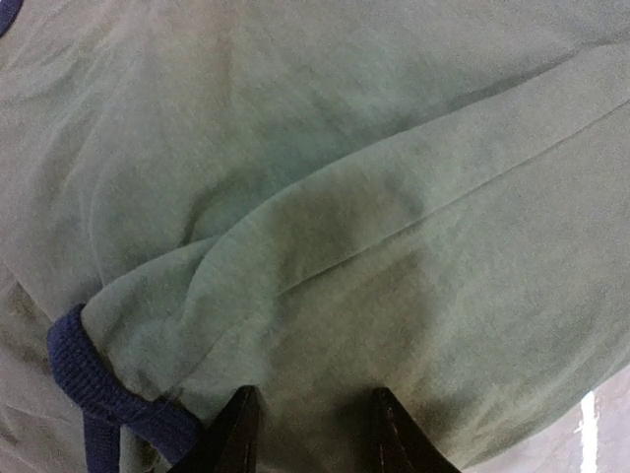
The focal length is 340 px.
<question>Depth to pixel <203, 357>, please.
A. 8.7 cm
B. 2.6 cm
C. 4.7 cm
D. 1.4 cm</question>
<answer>A. 8.7 cm</answer>
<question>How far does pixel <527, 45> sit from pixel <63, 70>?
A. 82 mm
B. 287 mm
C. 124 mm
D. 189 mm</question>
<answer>D. 189 mm</answer>
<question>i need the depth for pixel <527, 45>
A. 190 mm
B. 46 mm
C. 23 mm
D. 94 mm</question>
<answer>D. 94 mm</answer>
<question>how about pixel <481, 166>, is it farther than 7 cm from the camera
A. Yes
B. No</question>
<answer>A. Yes</answer>
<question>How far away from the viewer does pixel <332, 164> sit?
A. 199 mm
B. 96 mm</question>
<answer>B. 96 mm</answer>
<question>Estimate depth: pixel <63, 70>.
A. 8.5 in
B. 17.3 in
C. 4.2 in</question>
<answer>C. 4.2 in</answer>
